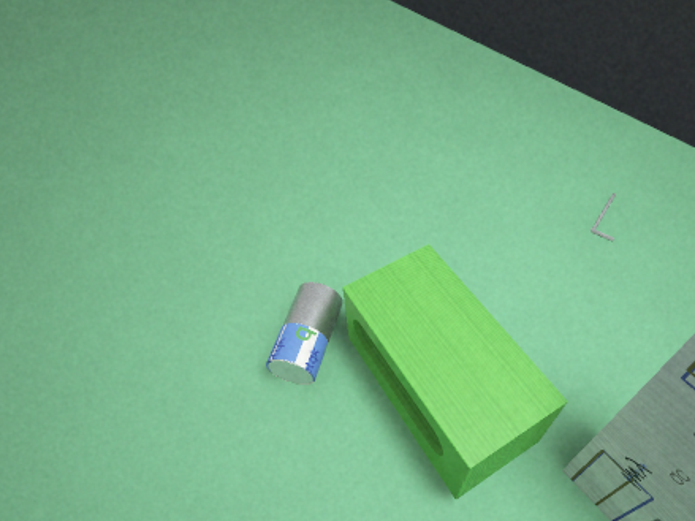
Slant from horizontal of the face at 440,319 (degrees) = 0
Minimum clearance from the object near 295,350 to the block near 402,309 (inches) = 0.4
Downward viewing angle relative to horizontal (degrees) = 52
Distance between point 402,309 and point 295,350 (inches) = 2.9
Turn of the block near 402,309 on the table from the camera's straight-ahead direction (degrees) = 25
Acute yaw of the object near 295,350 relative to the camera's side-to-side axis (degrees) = 73
